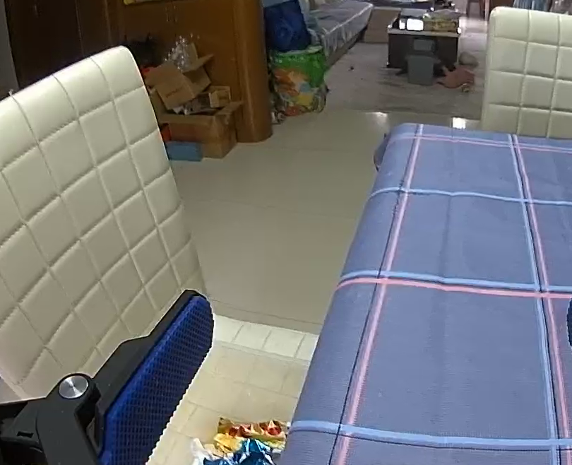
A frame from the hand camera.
<question>How far is the point at x=327, y=140 from where the picture was taken? Round it. Use a full sentence.</question>
<answer>In camera coordinates, the point at x=327, y=140 has a depth of 2.4m.</answer>
<question>Would you say the point at x=99, y=15 is behind the point at x=325, y=10, depth-wise, from the camera's view?</question>
<answer>No</answer>
<question>What's the distance from my viewpoint to the point at x=197, y=406? Round it. Tell me briefly.</question>
<answer>The depth of the point at x=197, y=406 is 0.7m.</answer>
<question>Camera distance of the point at x=510, y=280? Round it. Use a full sentence.</question>
<answer>Seen from the camera, the point at x=510, y=280 lies at a depth of 0.4m.</answer>
<question>i need the depth for the point at x=427, y=145
Round it. Tell me briefly.</question>
<answer>The camera depth at the point at x=427, y=145 is 0.6m.</answer>
<question>Estimate, in the real 3D scene, the distance from the point at x=427, y=145 to the point at x=325, y=10. Round it. Use a full sentence.</question>
<answer>The 3D distance between the point at x=427, y=145 and the point at x=325, y=10 comes to 4.0m.</answer>
<question>camera to the point at x=212, y=223 distance pls
Round it. Use a full sentence.</question>
<answer>Along the camera's viewing axis, the point at x=212, y=223 is 1.9m out.</answer>
<question>Between the point at x=197, y=406 and the point at x=510, y=280, what's the distance? Round it. Use a full sentence.</question>
<answer>A string stretched from the point at x=197, y=406 to the point at x=510, y=280 would measure 0.5m.</answer>
